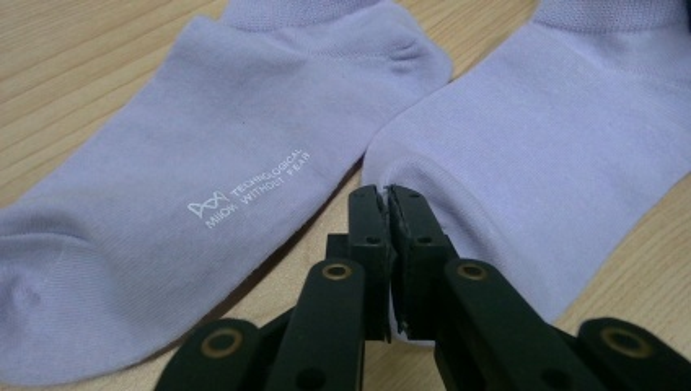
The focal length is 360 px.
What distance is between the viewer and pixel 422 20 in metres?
0.159

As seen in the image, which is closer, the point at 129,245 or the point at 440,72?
the point at 129,245

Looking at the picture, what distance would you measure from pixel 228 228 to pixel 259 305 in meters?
0.026

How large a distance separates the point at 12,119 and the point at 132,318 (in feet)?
0.307

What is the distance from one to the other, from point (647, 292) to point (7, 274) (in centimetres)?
20.3

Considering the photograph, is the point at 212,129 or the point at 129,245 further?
the point at 212,129

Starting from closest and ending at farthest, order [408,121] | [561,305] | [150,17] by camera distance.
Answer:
[561,305] → [408,121] → [150,17]

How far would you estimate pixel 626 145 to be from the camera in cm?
12.7

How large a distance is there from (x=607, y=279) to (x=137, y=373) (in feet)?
0.493

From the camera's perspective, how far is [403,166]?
11.4cm

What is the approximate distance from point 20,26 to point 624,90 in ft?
0.815

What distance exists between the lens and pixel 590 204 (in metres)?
0.118

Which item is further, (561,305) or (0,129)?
(0,129)

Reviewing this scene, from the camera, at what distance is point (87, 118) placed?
0.438ft

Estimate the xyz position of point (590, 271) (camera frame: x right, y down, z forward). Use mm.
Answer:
(79, 24, 113)

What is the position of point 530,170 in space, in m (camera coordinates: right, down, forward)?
(0.064, -0.009, 0.122)

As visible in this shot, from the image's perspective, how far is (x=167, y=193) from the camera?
114 mm

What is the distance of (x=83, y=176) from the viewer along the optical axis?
120mm

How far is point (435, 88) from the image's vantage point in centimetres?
13.8

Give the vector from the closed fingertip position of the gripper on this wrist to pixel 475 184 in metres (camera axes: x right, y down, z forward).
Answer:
(0.033, -0.011, 0.003)

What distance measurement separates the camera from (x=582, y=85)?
0.453ft

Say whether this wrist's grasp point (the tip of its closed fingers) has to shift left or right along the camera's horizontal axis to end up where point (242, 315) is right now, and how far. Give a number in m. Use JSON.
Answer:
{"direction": "left", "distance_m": 0.042}

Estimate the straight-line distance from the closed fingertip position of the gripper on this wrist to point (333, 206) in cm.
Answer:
1.8

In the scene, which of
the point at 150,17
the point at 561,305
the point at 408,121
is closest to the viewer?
the point at 561,305

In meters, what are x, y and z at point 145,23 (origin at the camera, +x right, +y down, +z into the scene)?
(-0.087, -0.075, 0.152)

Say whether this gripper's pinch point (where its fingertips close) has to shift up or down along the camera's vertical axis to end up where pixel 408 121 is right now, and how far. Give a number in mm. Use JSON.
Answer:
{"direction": "up", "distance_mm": 34}

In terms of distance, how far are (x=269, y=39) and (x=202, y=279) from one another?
0.095m
